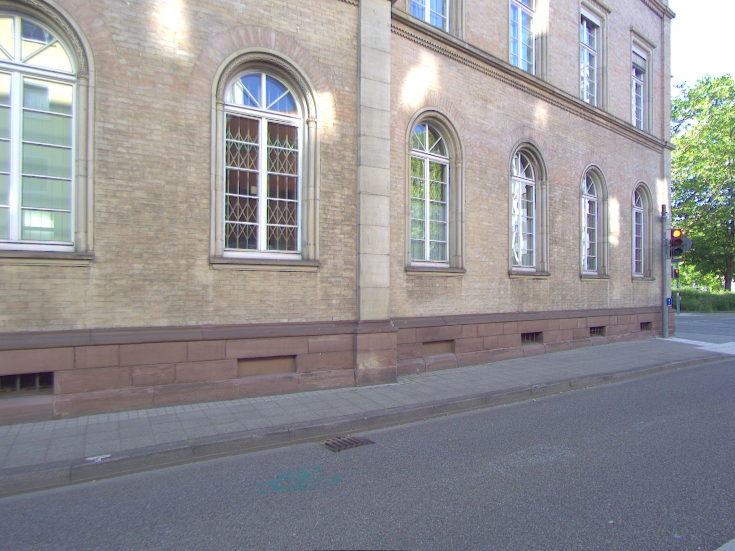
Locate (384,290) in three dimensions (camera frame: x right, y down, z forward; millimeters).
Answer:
(260, 225, 7098)

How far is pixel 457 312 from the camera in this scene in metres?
8.68

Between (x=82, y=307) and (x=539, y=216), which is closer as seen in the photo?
(x=82, y=307)

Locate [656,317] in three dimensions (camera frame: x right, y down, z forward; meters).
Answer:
(9.15, 1.27, 14.43)

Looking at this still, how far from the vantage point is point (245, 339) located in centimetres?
606

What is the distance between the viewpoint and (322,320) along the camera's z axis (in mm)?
6704

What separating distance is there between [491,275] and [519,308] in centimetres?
119

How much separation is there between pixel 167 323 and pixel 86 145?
2.23 meters

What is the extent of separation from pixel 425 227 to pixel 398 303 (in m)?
1.67

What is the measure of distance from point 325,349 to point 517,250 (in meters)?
5.75

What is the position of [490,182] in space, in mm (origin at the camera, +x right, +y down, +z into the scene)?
(2572, -1847, 9466)

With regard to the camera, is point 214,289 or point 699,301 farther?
point 699,301

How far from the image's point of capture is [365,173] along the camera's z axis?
698cm

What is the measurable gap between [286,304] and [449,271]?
3.53 m

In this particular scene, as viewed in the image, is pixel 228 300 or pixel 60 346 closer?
pixel 60 346

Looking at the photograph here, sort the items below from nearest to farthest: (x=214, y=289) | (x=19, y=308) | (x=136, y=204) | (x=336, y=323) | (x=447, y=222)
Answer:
1. (x=19, y=308)
2. (x=136, y=204)
3. (x=214, y=289)
4. (x=336, y=323)
5. (x=447, y=222)

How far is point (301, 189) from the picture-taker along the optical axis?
21.8 feet

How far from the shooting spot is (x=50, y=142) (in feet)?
18.7

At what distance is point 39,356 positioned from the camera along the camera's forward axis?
4.97 m

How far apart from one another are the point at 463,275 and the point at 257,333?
4.39m

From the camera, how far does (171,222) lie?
5.68 meters

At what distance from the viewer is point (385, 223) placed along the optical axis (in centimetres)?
718

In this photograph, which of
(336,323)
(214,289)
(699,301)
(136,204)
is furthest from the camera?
(699,301)
